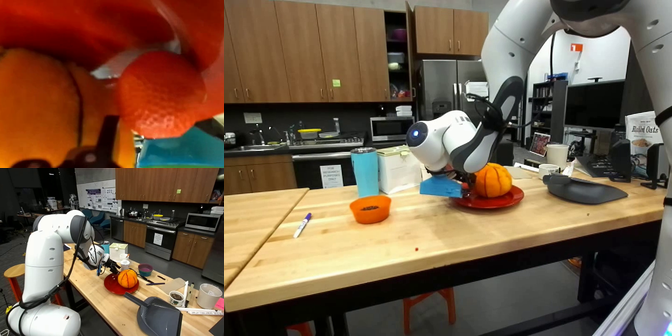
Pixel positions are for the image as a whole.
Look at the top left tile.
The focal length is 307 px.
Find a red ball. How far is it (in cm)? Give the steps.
Pixel: (161, 95)
Edge pixels: (118, 98), (205, 90)
Size in the image = sqrt((205 - 118)**2 + (98 - 90)**2) = 87 px
Physical size ~ 4.1 cm
Depth = focal length * physical size / size in the image = 307 * 4.1 / 87 = 14.5 cm
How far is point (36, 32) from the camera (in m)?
0.145
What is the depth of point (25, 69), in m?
0.148
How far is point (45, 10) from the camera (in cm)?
12.9
